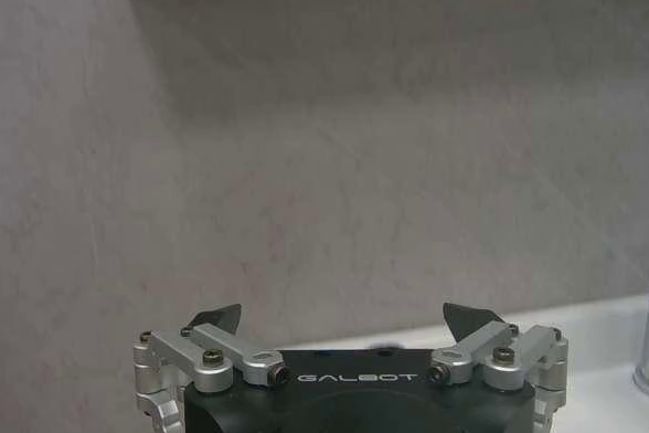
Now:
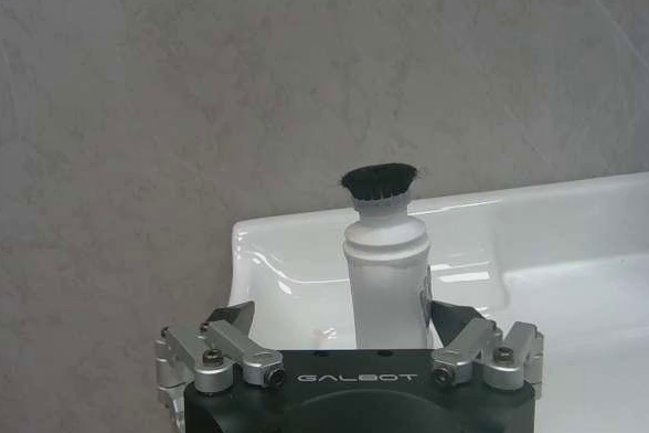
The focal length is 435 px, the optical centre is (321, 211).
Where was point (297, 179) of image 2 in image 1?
[315, 315]
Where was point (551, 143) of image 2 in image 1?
[518, 280]
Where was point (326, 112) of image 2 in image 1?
[337, 263]
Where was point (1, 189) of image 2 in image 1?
[75, 328]
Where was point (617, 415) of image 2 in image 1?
out of view
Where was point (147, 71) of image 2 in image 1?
[198, 237]
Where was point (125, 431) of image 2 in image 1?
out of view
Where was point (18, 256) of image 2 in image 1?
[82, 383]
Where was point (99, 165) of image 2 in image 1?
[156, 308]
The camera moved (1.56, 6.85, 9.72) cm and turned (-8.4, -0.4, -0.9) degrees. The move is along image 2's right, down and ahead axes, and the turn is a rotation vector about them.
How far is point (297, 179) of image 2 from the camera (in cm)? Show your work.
In image 1: (315, 315)
Lens distortion: small
Without the rotation = (315, 315) rotated by (8.4, 0.4, 0.9) degrees = (317, 249)
Disparity in y = 249 - 179 = 70 px
Pixels from centre = 249 - 211 = 38 px
Depth = (focal length · move down - pixels from centre · move ahead) / disparity = (435 · 6.85 - 38 · 9.72) / 70 = (2979.75 - 369.36) / 70 = 2610.39 / 70 = 37.3 cm
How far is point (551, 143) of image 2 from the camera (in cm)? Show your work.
In image 1: (518, 280)
Lens distortion: small
Without the rotation = (518, 280) rotated by (8.4, 0.4, 0.9) degrees = (519, 219)
Disparity in y = 219 - 143 = 76 px
Pixels from centre = 219 - 211 = 8 px
Depth = (focal length · move down - pixels from centre · move ahead) / disparity = (435 · 6.85 - 8 · 9.72) / 76 = (2979.75 - 77.76) / 76 = 2901.99 / 76 = 38.2 cm
